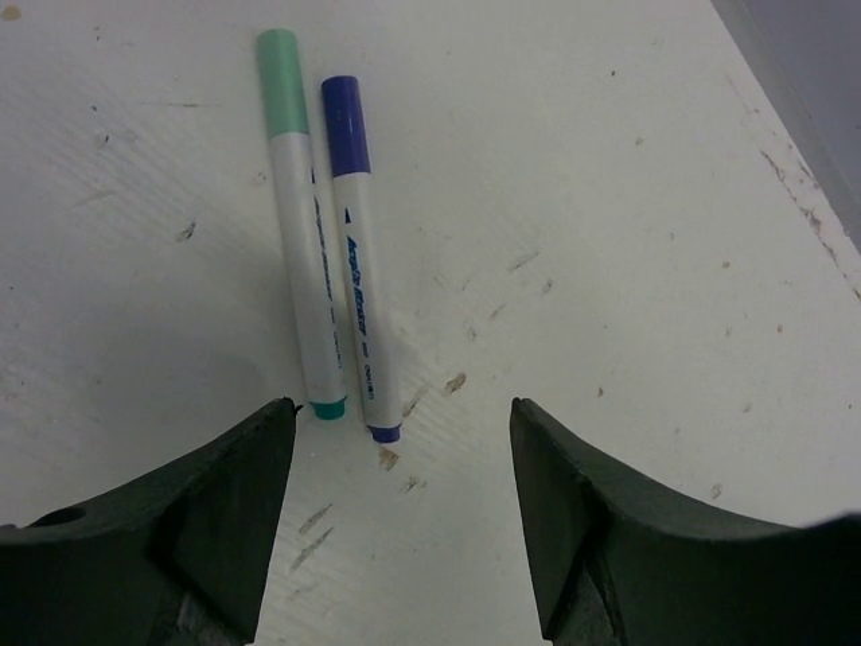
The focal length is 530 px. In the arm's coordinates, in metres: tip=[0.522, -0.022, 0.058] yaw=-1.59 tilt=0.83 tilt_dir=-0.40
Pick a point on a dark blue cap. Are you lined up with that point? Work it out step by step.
Dark blue cap: pixel (342, 101)
Going straight down, the gripper lands at: (376, 390)
Offset right in the picture ≈ -0.011 m
Offset up in the picture ≈ 0.095 m
Picture right, in the arm's axes = (cos(yaw), sin(yaw)) = (cos(-1.59), sin(-1.59)) = (-0.019, -1.000)
Picture up, in the arm's axes = (-sin(yaw), cos(yaw)) = (1.000, -0.019)
Move = offset right * picture right + offset up * picture up = -0.011 * (-0.019, -1.000) + 0.095 * (1.000, -0.019) = (0.095, 0.009) m
Goal = tip + move = (0.522, -0.022) + (0.095, 0.009) = (0.617, -0.013) m
Distance to move = sqrt(0.095^2 + 0.009^2) = 0.095 m
Lined up (within 0.02 m)? 0.095 >= 0.02, so no
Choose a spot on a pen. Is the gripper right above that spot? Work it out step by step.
Pen: pixel (303, 238)
Going straight down, the gripper lands at: (376, 390)
Offset right in the picture ≈ -0.024 m
Offset up in the picture ≈ 0.051 m
Picture right, in the arm's axes = (cos(yaw), sin(yaw)) = (cos(-1.59), sin(-1.59)) = (-0.019, -1.000)
Picture up, in the arm's axes = (-sin(yaw), cos(yaw)) = (1.000, -0.019)
Move = offset right * picture right + offset up * picture up = -0.024 * (-0.019, -1.000) + 0.051 * (1.000, -0.019) = (0.051, 0.023) m
Goal = tip + move = (0.522, -0.022) + (0.051, 0.023) = (0.573, 0.001) m
Distance to move = sqrt(0.051^2 + 0.023^2) = 0.056 m
Lined up (within 0.02 m)? 0.056 >= 0.02, so no
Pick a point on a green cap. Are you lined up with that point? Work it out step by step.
Green cap: pixel (276, 43)
Going straight down, the gripper lands at: (376, 390)
Offset right in the picture ≈ -0.031 m
Offset up in the picture ≈ 0.109 m
Picture right, in the arm's axes = (cos(yaw), sin(yaw)) = (cos(-1.59), sin(-1.59)) = (-0.019, -1.000)
Picture up, in the arm's axes = (-sin(yaw), cos(yaw)) = (1.000, -0.019)
Move = offset right * picture right + offset up * picture up = -0.031 * (-0.019, -1.000) + 0.109 * (1.000, -0.019) = (0.110, 0.029) m
Goal = tip + move = (0.522, -0.022) + (0.110, 0.029) = (0.632, 0.007) m
Distance to move = sqrt(0.110^2 + 0.029^2) = 0.114 m
Lined up (within 0.02 m)? 0.114 >= 0.02, so no
